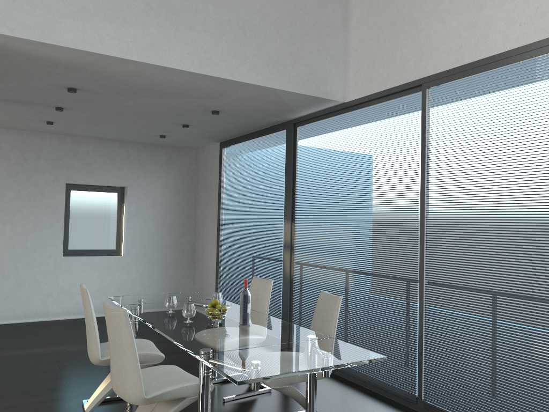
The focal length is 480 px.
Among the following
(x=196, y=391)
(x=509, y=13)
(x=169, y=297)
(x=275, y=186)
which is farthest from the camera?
(x=275, y=186)

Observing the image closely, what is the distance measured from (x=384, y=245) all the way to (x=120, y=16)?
286 cm

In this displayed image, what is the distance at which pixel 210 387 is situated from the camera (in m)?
2.72

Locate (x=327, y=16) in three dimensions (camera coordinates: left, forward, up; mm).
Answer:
(-522, 4656, 1856)

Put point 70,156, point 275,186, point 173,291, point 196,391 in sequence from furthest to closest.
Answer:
point 173,291
point 70,156
point 275,186
point 196,391

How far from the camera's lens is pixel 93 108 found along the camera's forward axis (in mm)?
5274

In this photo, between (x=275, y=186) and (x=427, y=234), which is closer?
(x=427, y=234)

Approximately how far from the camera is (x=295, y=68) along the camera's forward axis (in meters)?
4.45

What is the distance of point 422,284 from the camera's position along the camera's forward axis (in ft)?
12.5

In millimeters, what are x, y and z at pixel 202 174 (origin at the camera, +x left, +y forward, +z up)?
(1180, 7840, 517)

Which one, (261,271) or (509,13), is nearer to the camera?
(509,13)

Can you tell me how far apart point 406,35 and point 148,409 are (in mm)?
3528

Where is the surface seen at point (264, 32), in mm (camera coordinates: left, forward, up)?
(89, 4280, 1556)

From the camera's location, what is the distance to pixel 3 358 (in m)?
4.96

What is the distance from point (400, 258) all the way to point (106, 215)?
5095 millimetres

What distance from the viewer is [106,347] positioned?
3.71 m

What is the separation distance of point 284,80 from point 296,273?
7.12 feet

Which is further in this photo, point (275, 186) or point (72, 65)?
point (275, 186)

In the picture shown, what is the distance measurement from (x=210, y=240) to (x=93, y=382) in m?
3.39

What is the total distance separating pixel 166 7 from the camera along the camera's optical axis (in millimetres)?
3812

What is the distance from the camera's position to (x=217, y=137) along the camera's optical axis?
6.86 metres

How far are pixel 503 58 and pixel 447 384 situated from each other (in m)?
2.39

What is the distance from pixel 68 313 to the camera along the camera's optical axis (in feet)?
22.9
